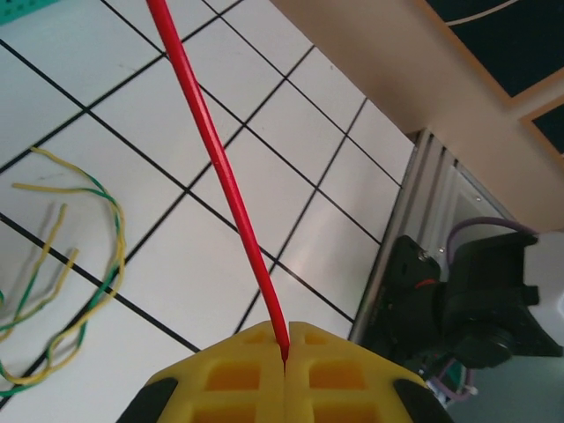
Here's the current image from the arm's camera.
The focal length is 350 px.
In camera coordinates, pixel (363, 303) has a depth of 350 mm.
Pixel (360, 374) is at a depth of 68 mm.
Given pixel (49, 15) and pixel (382, 363), the farther one from the lens is pixel (49, 15).
Pixel (242, 301) sits 287 mm from the camera.
